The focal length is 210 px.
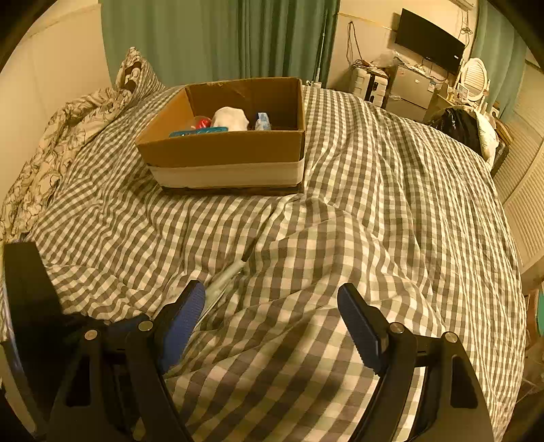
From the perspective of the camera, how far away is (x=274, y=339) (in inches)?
4.83

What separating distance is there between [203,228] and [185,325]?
0.190m

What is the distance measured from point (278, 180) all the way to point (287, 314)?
0.175 meters

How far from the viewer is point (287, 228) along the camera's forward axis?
24.1 centimetres

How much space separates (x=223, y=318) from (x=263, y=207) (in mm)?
145

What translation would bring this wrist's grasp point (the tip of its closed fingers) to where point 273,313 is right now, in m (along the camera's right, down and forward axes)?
(0.000, 0.034, 0.033)

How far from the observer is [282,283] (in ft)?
0.618

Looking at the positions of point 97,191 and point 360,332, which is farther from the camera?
point 97,191

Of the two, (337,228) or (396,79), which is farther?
(396,79)

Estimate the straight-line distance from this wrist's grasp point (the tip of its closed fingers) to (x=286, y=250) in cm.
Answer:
7.7

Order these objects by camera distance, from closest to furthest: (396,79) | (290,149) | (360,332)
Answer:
(360,332) < (290,149) < (396,79)

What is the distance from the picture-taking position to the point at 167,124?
0.284m

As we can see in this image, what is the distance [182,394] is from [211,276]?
0.488 ft

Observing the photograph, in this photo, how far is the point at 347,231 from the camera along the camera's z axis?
0.204m

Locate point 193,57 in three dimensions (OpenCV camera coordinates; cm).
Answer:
(-54.4, -119.6, 102.6)

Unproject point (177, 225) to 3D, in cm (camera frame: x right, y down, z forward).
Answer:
(-13.3, -0.4, 27.5)

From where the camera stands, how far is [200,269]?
0.789 ft

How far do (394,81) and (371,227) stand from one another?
5.807 feet

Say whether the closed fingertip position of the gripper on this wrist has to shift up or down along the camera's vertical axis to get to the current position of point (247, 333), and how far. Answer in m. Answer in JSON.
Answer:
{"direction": "down", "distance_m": 0.045}

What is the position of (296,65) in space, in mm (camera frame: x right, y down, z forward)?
(253, -1683, 1673)

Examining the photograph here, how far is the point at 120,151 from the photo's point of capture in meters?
0.369

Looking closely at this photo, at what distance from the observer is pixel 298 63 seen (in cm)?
166.0

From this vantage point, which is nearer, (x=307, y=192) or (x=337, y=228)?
(x=337, y=228)

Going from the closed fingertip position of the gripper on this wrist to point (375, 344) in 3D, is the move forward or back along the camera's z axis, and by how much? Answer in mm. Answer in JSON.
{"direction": "back", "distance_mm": 64}

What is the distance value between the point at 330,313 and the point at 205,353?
0.346ft

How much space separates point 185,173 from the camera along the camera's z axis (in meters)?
0.261

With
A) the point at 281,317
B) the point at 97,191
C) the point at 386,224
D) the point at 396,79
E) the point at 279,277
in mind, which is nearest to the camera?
the point at 281,317
